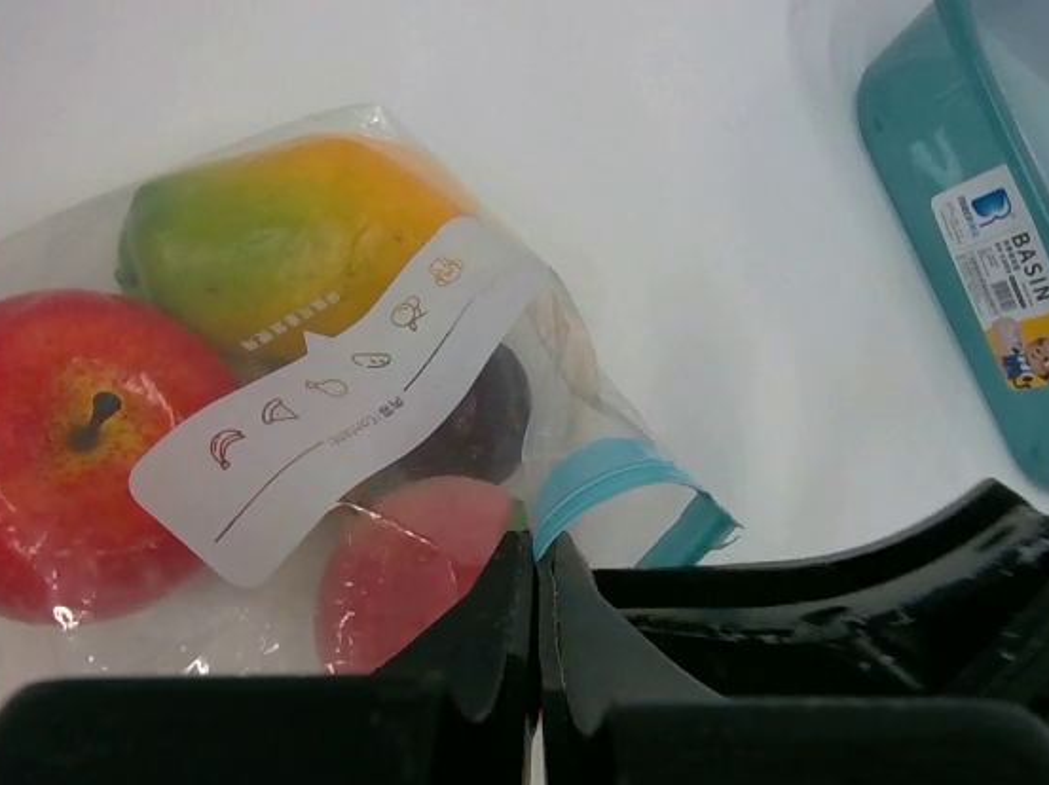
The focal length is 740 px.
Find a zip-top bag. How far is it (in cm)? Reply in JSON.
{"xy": [323, 380], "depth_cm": 16.4}
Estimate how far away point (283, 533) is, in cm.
14.9
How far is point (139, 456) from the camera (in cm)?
15.9
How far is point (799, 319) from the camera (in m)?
0.38
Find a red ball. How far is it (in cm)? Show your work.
Location: (48, 456)
Endpoints: (75, 292), (75, 620)
Span in pixels = 620 - 292 = 328 px
Real span ≈ 7.4 cm
Depth = focal length × real span / span in pixels = 740 × 7.4 / 328 = 16.7 cm
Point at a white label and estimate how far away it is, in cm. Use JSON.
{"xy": [247, 484], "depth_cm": 15.0}
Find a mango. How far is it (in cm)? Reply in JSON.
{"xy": [276, 228], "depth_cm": 18.2}
